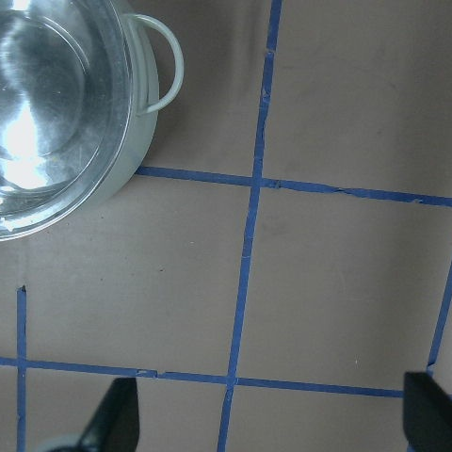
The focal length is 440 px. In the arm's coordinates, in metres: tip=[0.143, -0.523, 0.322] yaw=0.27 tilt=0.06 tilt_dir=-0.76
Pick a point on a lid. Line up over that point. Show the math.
Lid: at (31, 74)
Where the gripper would land: (238, 232)
Offset right in the picture: about -0.170 m
Offset up in the picture: about 0.154 m
Picture right, in the arm's axes = (cos(yaw), sin(yaw)) = (cos(0.27), sin(0.27)) = (0.964, 0.267)
Picture up, in the arm's axes = (-sin(yaw), cos(yaw)) = (-0.267, 0.964)
Move = offset right * picture right + offset up * picture up = -0.170 * (0.964, 0.267) + 0.154 * (-0.267, 0.964) = (-0.205, 0.103) m
New position = tip + move = (0.143, -0.523) + (-0.205, 0.103) = (-0.062, -0.420) m
Length of the move = sqrt((-0.205)^2 + 0.103^2) = 0.229 m
Lined up before the move (within 0.02 m)? 0.229 >= 0.02, so no
